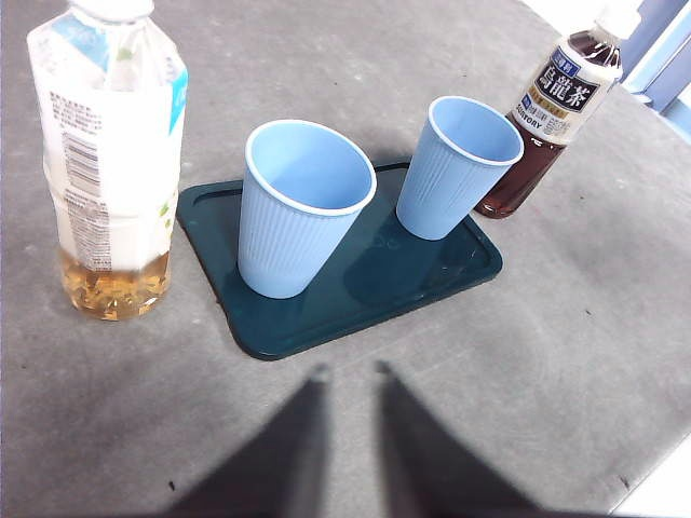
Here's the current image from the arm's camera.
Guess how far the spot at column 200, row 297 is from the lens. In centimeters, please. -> Approx. 35.5 cm
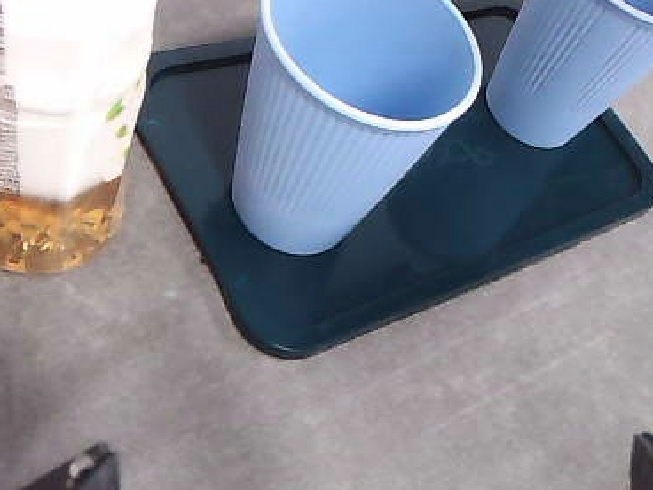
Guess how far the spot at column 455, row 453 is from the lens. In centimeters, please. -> Approx. 34.3 cm
